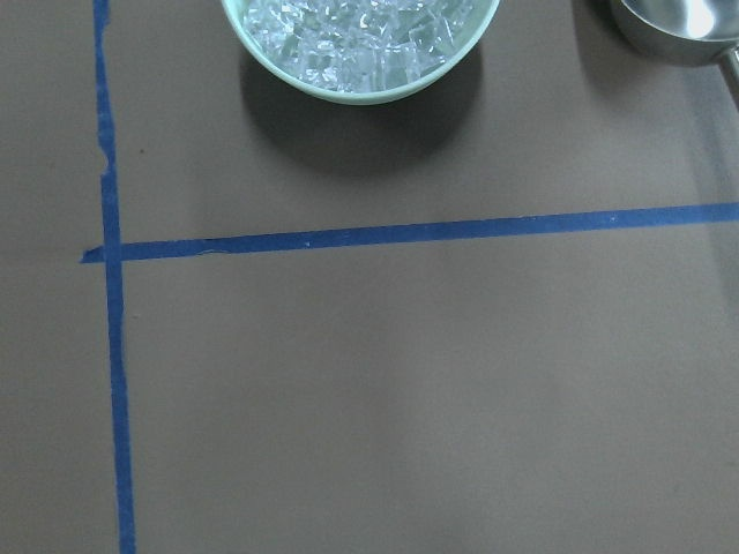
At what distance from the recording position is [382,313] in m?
0.300

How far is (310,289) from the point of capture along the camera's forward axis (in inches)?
11.89

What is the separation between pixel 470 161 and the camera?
298 mm

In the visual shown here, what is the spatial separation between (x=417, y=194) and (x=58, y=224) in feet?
0.682

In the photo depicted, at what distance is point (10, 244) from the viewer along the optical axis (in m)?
0.310

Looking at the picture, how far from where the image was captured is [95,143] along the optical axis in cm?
30.8

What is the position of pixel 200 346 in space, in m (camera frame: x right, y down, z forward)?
(-0.097, 0.041, 0.305)

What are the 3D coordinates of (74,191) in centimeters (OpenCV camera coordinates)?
(-17.1, -4.9, 30.8)

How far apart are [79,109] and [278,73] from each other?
14.1 cm

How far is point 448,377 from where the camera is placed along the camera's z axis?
29.8 cm

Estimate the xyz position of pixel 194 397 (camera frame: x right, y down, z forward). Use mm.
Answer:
(-101, 70, 305)

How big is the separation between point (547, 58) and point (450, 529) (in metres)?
0.268

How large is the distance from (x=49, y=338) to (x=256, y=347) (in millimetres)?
122

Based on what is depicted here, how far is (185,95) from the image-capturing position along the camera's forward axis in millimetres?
306

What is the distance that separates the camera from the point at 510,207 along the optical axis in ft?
0.974

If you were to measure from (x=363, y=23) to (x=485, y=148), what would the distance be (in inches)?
3.64

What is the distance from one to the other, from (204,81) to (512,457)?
0.274 meters

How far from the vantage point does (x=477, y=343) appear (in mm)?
298
